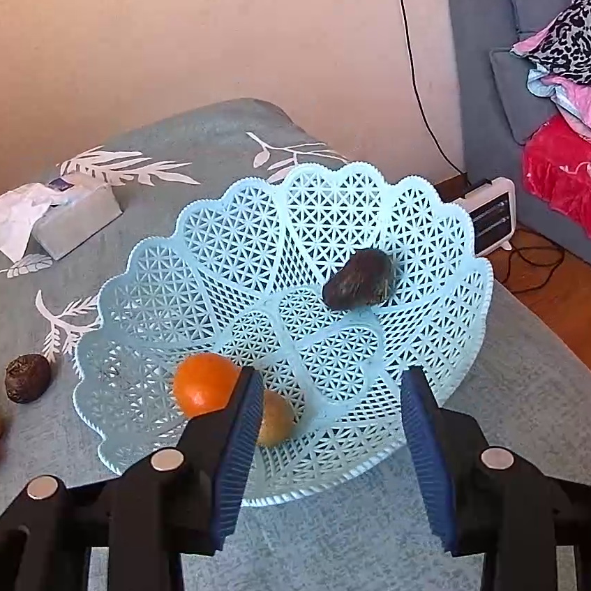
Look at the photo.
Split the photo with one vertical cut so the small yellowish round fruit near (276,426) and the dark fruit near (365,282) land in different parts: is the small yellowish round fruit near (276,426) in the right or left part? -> Left.
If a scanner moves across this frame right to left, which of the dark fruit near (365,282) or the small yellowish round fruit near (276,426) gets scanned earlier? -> The dark fruit.
